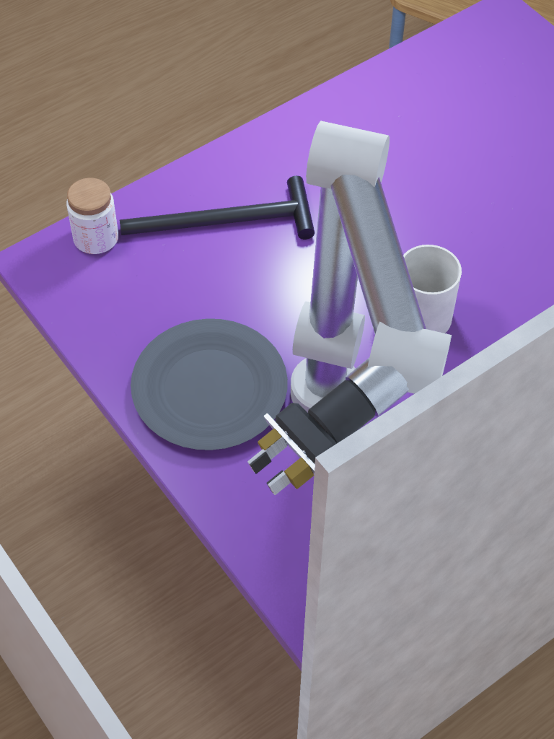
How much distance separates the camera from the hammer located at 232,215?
Roughly 2.03m from the viewpoint.
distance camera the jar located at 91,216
It's about 1.94m away.
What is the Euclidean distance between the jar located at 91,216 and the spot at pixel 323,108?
About 0.48m, straight-line.
